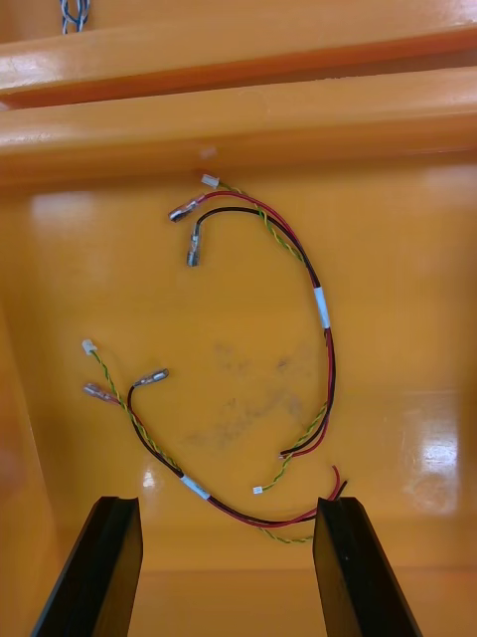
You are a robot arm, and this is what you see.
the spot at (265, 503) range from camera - 25.4 cm
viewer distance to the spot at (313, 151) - 17.9 cm
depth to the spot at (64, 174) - 19.0 cm
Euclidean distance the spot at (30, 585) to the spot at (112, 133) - 26.9 cm
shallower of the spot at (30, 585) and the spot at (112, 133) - the spot at (112, 133)
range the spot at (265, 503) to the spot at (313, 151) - 21.1 cm
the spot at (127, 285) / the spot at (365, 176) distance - 13.9 cm
